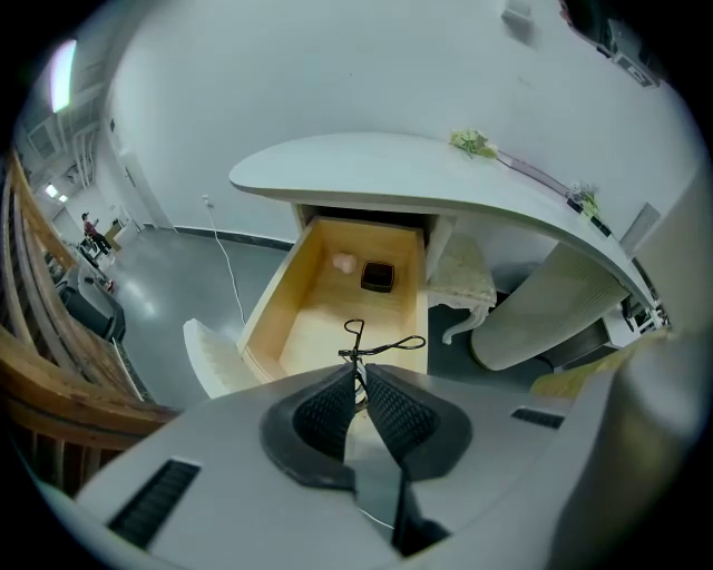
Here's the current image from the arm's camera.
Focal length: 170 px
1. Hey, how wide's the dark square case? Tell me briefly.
Around 6.3 centimeters across.
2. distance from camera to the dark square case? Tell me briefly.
Close to 33.9 centimeters.
